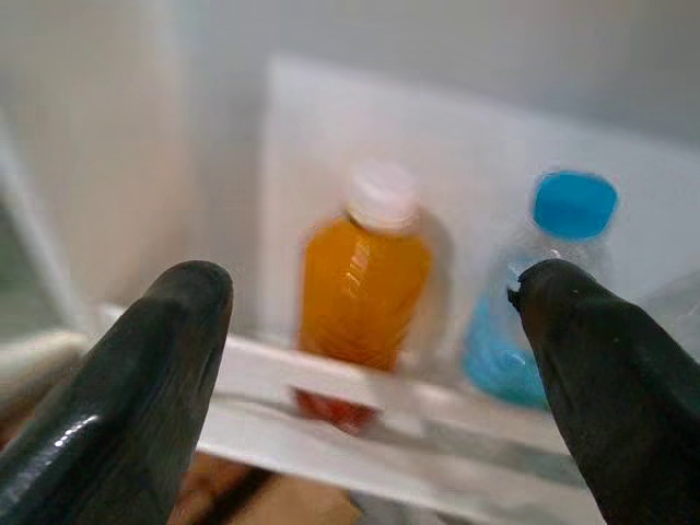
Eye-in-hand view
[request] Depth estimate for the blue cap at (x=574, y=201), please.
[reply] Estimated at 0.162 metres.
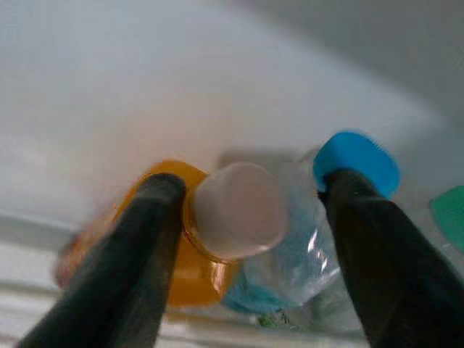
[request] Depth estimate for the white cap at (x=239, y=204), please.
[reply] Estimated at 0.079 metres.
